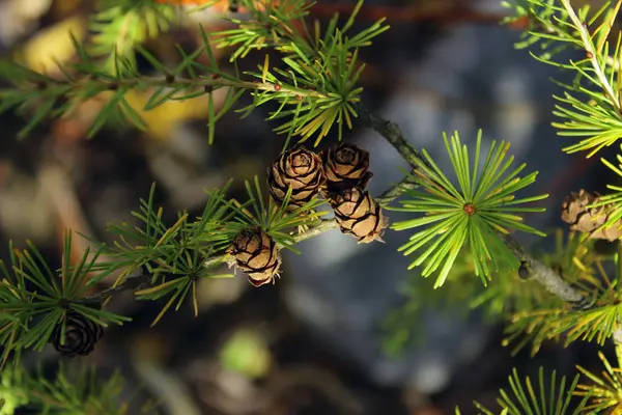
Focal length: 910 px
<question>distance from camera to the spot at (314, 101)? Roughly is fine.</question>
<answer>roughly 0.25 m</answer>
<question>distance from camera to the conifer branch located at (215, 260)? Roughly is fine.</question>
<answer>roughly 0.25 m</answer>
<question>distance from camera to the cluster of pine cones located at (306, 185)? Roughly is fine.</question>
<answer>roughly 0.25 m</answer>
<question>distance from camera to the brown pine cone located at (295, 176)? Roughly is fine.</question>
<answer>roughly 0.25 m</answer>
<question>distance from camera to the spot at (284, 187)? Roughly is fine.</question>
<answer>roughly 0.25 m</answer>
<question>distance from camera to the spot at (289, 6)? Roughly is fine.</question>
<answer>roughly 0.29 m</answer>
